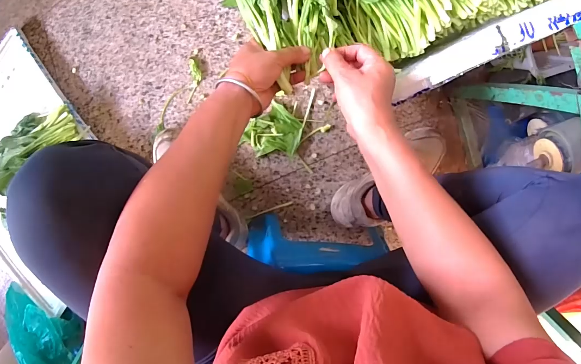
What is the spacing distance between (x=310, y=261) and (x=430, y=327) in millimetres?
303

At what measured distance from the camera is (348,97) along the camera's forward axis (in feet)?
1.087

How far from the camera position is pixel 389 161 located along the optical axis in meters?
0.309

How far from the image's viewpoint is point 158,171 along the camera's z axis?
0.861ft

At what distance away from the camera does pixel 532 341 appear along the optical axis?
17.1 centimetres

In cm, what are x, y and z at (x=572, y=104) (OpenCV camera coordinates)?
(32.3, -11.0, 28.7)

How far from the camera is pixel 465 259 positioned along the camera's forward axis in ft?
0.854

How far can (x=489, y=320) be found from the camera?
0.737 feet

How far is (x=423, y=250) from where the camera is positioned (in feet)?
0.962

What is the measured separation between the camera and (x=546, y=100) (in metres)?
0.330

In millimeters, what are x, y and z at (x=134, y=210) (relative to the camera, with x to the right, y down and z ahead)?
(-120, 17, 238)

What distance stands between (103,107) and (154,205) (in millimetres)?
493

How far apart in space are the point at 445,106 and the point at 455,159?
120 millimetres

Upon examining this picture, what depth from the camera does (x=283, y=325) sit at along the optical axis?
0.240 m

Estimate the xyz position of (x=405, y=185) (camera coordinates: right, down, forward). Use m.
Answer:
(0.108, 0.002, 0.302)
